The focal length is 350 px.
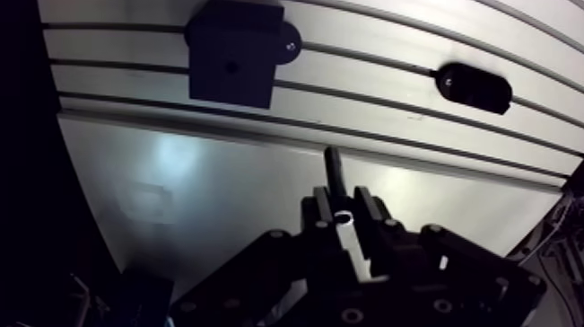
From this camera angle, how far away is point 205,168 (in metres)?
0.443

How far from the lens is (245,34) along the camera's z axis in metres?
0.257

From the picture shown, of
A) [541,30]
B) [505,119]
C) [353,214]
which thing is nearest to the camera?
[353,214]

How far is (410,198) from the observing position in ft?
1.538

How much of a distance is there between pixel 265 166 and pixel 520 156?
367mm

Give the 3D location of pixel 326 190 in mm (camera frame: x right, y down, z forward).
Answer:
(17, 13, 171)

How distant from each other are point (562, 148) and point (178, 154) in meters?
0.563

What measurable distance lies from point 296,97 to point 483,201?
1.084 feet

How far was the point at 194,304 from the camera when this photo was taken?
91 mm

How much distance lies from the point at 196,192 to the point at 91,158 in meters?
0.165

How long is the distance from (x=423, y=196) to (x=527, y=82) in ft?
0.711

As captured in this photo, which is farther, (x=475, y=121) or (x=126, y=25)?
(x=475, y=121)

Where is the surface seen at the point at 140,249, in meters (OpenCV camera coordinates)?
(-0.289, 0.164, 0.598)

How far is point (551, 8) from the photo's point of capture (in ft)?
0.889

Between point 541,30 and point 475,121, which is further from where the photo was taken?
point 475,121

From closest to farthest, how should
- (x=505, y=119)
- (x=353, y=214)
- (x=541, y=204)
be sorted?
(x=353, y=214)
(x=505, y=119)
(x=541, y=204)

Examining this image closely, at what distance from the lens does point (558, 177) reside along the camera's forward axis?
1.467 ft

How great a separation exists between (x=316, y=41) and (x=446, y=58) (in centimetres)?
14.2

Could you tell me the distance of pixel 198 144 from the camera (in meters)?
0.413

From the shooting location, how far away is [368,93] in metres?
0.369

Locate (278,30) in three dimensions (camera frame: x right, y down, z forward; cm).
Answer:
(-1.0, -10.7, 26.3)

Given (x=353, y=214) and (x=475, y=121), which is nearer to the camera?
(x=353, y=214)

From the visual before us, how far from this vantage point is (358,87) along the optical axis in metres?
0.365
